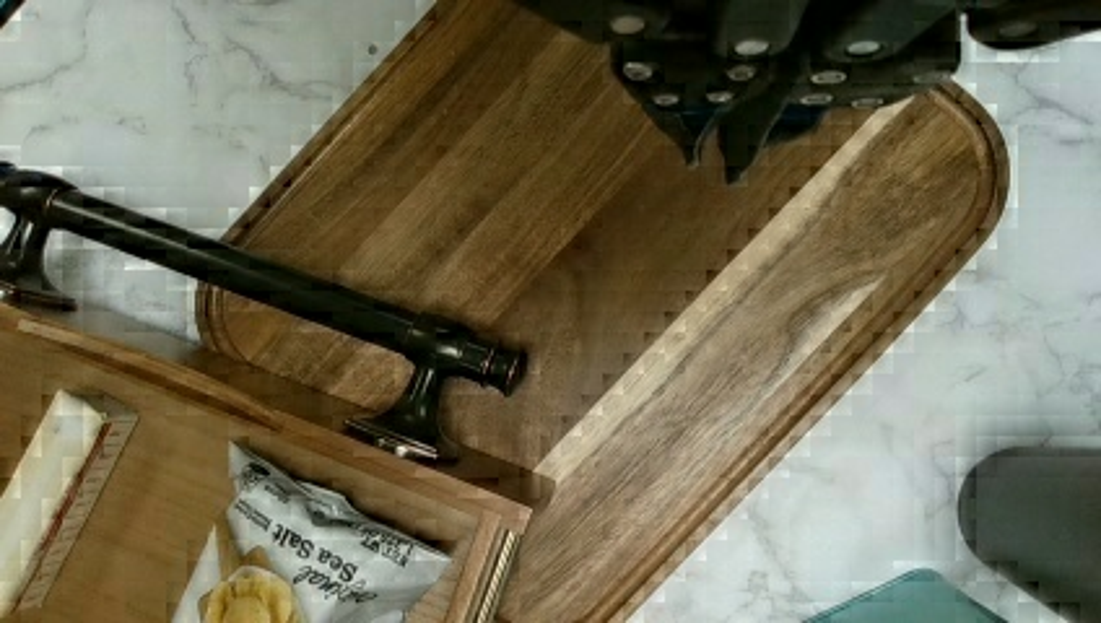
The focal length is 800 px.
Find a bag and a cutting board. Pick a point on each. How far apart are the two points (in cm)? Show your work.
Bag: at (323, 551), depth ≈ 38.0 cm
Cutting board: at (780, 351), depth ≈ 42.3 cm
Gap across the image ≈ 24.6 cm
Depth gap = 42.3 − 38.0 = 4.3 cm
Total distance = √(gap across the image² + depth gap²) = √(24.6² + 4.3²) = 25.0 cm
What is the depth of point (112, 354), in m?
0.39
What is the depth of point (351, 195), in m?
0.46
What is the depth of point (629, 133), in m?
0.44
